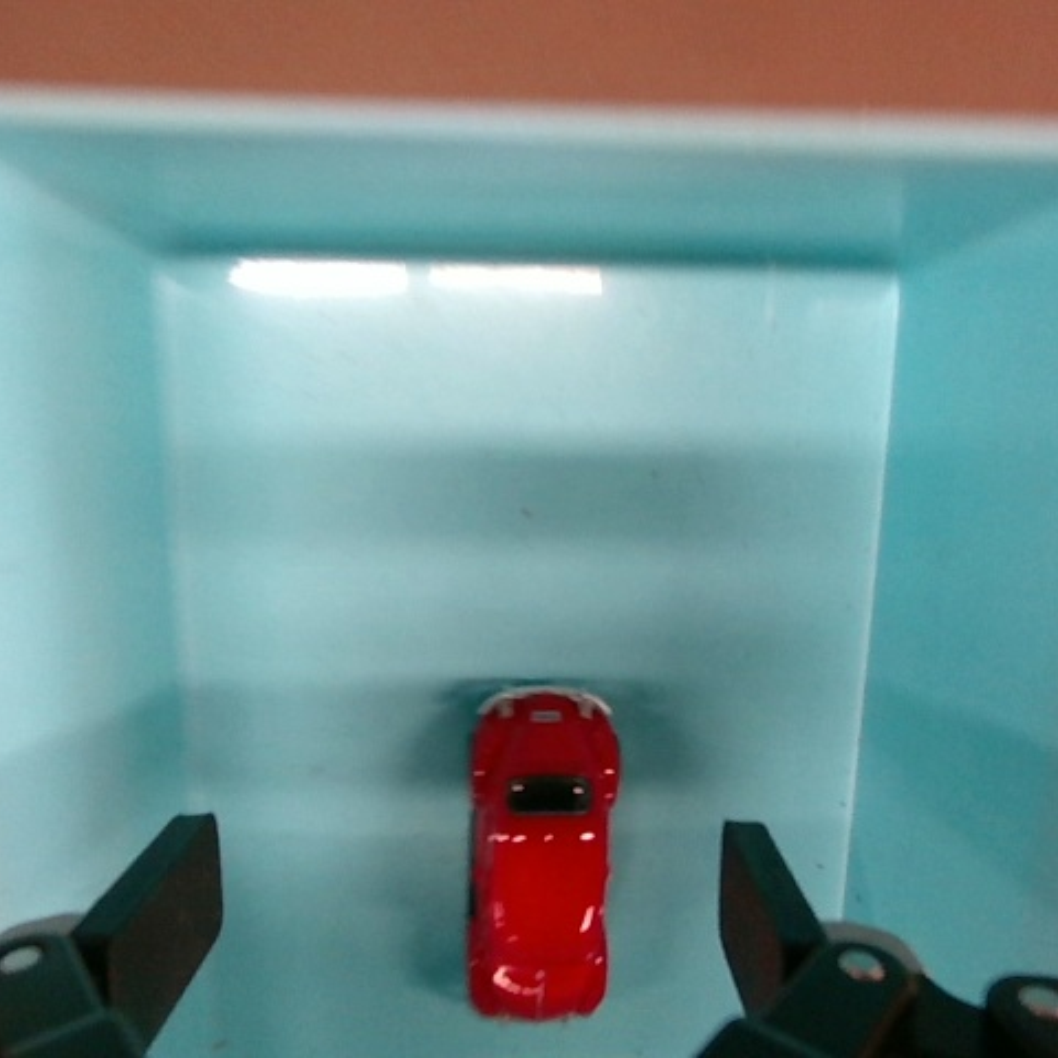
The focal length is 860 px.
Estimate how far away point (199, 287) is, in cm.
24.3
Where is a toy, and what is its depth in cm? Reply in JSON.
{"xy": [541, 882], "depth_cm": 22.5}
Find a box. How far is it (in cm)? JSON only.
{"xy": [25, 554], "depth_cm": 18.7}
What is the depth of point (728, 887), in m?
0.14
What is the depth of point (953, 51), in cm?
24.4
